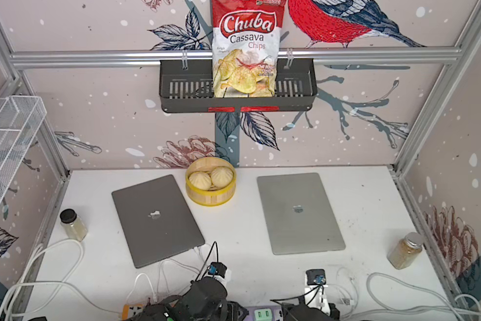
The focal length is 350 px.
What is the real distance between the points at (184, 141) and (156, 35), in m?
0.359
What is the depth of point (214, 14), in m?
0.865
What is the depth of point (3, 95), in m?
0.915
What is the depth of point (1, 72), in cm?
94.8
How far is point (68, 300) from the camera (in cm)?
92.9
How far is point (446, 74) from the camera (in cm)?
99.1
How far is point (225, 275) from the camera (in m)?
0.777
